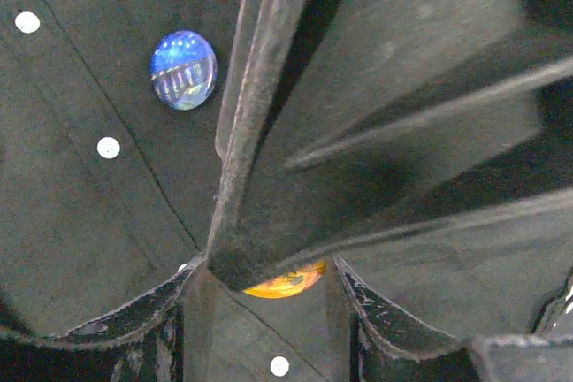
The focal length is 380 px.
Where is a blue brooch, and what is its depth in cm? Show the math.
Location: (183, 70)
Edge pixels: (183, 30), (183, 110)
Size in the image = 110 - 30 = 80 px
Real size: about 4.4 cm
Depth = focal length * real size / size in the image = 380 * 4.4 / 80 = 20.9 cm
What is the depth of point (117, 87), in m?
0.222
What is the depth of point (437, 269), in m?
0.260
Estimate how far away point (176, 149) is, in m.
0.226
